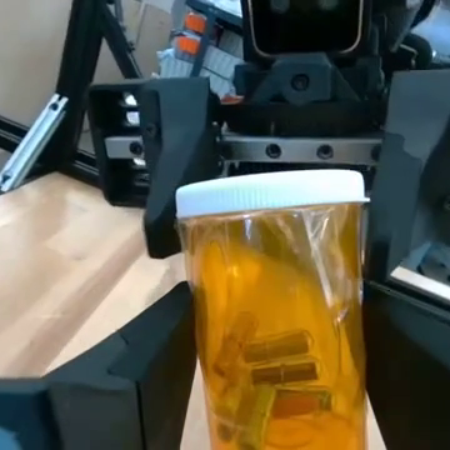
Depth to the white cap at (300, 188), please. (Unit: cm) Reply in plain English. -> The camera is separated from the white cap at (300, 188) by 8.6 centimeters.
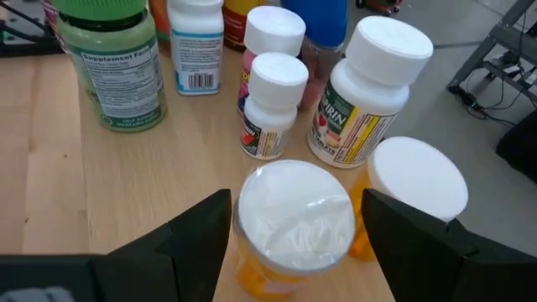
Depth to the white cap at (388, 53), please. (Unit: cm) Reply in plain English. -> The camera is separated from the white cap at (388, 53) by 13.3 centimeters.
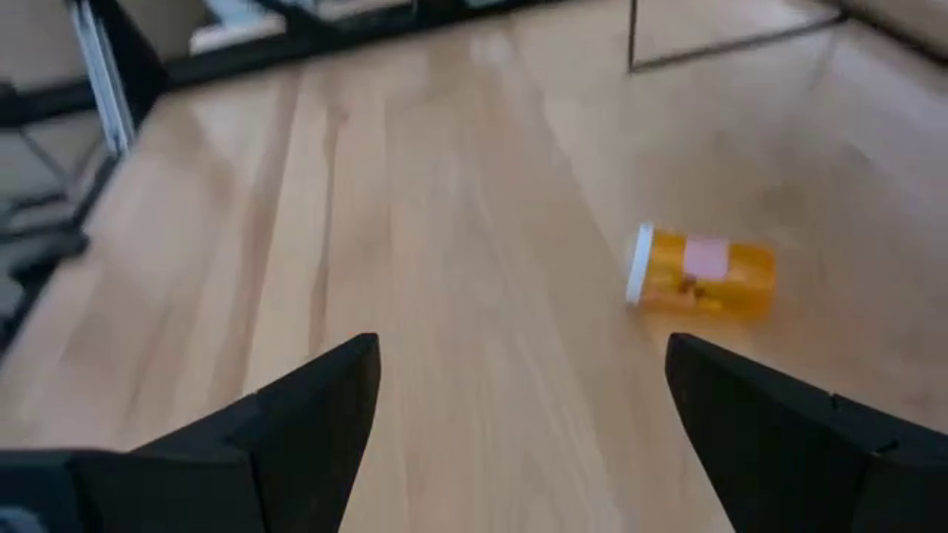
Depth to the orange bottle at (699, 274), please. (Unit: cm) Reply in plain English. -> The camera is separated from the orange bottle at (699, 274) by 24.3 centimeters.
